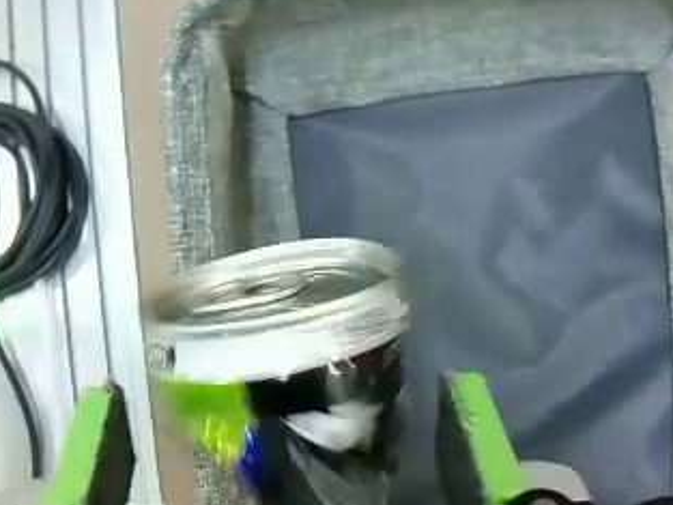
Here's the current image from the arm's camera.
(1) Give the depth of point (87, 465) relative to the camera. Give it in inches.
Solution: approximately 4.7 in
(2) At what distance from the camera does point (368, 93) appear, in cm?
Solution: approximately 33.9 cm
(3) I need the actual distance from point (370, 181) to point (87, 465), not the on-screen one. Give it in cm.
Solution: approximately 24.1 cm
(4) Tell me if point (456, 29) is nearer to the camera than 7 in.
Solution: no
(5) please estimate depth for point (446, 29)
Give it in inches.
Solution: approximately 12.8 in
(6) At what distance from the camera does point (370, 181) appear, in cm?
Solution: approximately 34.3 cm
